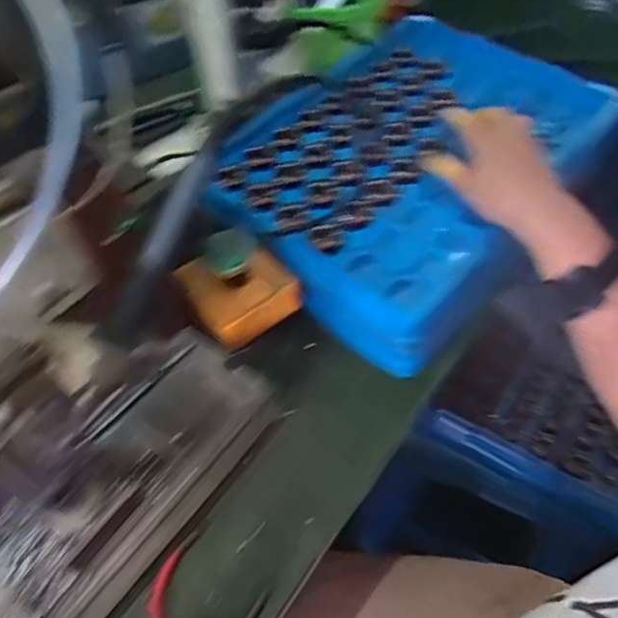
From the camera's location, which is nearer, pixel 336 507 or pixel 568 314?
pixel 568 314

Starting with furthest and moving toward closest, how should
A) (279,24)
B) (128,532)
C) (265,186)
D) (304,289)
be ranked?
(279,24) > (265,186) > (304,289) > (128,532)

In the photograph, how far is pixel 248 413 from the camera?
408 mm

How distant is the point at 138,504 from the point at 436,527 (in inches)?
16.14

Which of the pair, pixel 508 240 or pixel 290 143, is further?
pixel 290 143

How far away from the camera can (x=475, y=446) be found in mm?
647

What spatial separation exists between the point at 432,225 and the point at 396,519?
1.211 feet

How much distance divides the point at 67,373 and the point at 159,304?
6.23 inches

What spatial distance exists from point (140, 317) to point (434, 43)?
1.675 ft

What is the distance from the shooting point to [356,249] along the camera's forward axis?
0.47 metres

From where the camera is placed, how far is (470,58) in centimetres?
65.1

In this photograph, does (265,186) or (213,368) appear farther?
(265,186)

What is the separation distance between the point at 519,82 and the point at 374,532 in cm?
54.7

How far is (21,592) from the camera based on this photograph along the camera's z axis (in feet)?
1.05

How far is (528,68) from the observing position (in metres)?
0.61

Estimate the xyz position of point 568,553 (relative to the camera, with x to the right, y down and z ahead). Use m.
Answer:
(0.284, 0.268, 0.610)

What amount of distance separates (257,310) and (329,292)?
2.34 inches

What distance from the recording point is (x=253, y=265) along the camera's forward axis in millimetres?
452

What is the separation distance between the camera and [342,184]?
0.51 metres

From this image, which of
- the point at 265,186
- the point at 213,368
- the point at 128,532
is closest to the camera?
the point at 128,532

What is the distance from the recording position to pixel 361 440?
0.64 meters

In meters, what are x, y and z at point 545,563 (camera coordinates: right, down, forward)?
(0.262, 0.281, 0.615)

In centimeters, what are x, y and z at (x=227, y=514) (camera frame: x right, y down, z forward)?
(-6.0, 15.2, 41.1)
